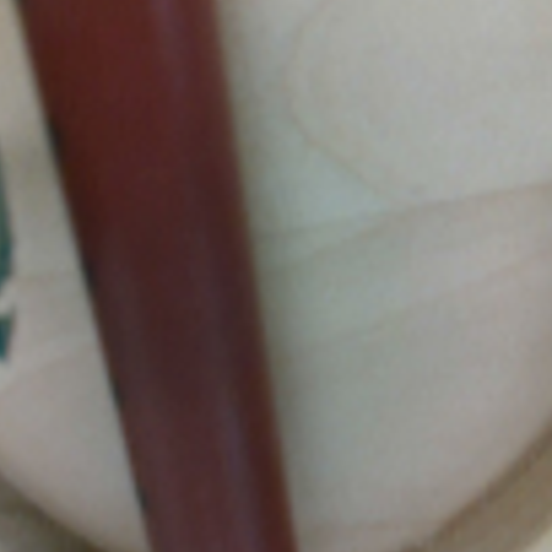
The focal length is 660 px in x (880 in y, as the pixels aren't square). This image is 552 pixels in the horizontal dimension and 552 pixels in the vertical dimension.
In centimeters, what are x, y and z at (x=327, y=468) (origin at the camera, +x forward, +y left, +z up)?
(9.4, -0.7, -2.1)

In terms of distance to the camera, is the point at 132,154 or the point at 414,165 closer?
the point at 132,154

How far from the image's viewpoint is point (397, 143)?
8.1 cm

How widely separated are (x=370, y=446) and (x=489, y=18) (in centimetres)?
4.5

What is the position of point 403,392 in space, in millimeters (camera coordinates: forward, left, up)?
(91, -17, -12)

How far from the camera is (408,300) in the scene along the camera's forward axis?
0.285 ft

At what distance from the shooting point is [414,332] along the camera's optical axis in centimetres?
8.8

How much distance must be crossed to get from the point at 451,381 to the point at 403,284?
0.043 ft

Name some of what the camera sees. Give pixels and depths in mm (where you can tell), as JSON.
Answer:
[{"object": "pale round wooden plate", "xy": [430, 305], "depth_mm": 87}, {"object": "brown sausage stick", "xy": [165, 278]}]

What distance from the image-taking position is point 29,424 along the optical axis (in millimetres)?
99

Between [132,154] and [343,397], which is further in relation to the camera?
[343,397]

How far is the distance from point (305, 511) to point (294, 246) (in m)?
0.03

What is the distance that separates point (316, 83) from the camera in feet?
0.26

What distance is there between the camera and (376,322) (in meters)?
0.09

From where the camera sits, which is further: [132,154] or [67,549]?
[67,549]

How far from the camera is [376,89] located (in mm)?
79

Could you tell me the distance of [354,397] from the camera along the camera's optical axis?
0.299 feet
